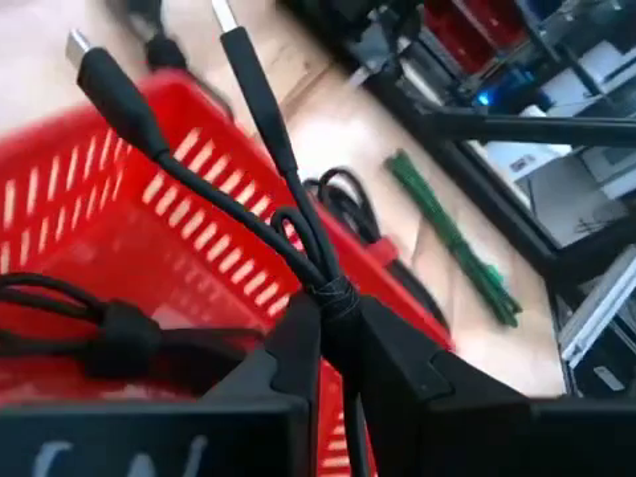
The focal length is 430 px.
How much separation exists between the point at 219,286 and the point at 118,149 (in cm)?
7.0

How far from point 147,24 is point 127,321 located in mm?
183

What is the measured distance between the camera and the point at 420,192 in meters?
0.362

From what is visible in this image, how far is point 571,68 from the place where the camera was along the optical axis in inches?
128.79

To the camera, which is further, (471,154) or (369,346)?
(471,154)

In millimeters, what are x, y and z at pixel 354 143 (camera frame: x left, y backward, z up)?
(-29, -350, 77)

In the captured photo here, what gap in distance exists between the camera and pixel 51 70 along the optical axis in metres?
0.184

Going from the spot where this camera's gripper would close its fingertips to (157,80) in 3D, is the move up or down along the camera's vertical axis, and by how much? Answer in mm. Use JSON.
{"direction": "up", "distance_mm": 72}

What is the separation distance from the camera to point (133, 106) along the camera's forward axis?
0.096 metres

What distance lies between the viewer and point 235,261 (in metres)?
0.177

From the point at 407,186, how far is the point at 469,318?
0.386 ft

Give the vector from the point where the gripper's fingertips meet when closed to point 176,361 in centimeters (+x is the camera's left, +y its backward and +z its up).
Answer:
(5.4, -3.5, -2.2)

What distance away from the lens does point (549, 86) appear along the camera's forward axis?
3.385 meters

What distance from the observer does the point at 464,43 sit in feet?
11.871

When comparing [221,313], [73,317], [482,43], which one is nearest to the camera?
[73,317]

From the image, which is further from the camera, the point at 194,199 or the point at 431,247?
the point at 431,247

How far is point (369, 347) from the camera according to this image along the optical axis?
0.086m

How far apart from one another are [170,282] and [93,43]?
0.135m

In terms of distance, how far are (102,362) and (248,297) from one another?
0.067 m

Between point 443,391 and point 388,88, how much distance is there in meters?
0.403

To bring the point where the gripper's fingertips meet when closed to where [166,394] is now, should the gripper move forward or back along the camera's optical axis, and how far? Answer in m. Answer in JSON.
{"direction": "forward", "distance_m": 0.034}

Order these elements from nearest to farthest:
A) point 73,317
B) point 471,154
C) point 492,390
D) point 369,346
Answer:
point 492,390
point 369,346
point 73,317
point 471,154

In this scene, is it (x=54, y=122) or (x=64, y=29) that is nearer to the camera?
(x=54, y=122)

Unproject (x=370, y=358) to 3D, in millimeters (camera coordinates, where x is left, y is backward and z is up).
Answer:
(-10, -85, -24)

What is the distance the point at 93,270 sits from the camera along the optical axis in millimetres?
149

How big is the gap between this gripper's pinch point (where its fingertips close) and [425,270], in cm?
22.1

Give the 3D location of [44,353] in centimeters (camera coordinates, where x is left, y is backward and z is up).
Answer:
(8.1, -12.3, -3.4)
